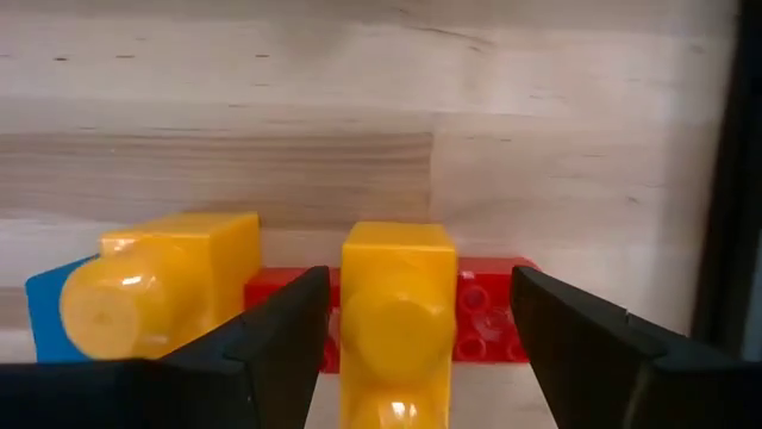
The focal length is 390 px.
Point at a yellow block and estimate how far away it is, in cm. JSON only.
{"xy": [398, 255], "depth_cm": 10.3}
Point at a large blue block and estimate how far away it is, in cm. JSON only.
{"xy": [56, 350], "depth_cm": 11.8}
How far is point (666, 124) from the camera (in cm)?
13.7
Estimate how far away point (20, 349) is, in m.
0.152
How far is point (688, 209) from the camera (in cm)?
14.1
